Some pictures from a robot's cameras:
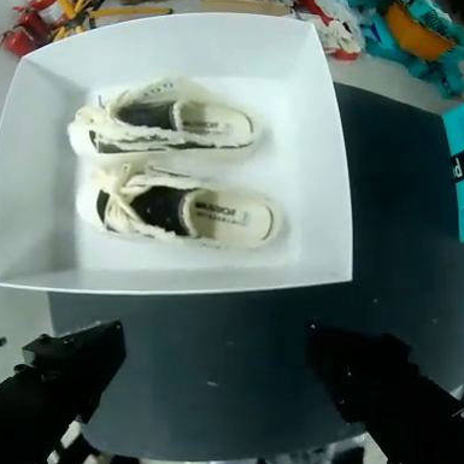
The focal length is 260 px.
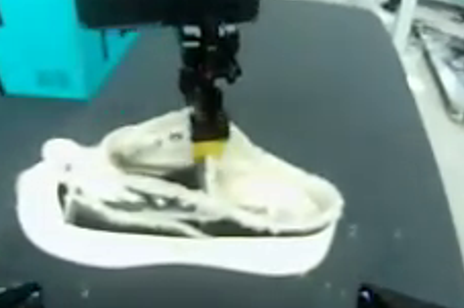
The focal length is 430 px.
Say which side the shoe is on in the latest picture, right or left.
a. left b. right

a

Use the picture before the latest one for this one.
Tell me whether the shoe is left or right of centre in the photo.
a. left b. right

a

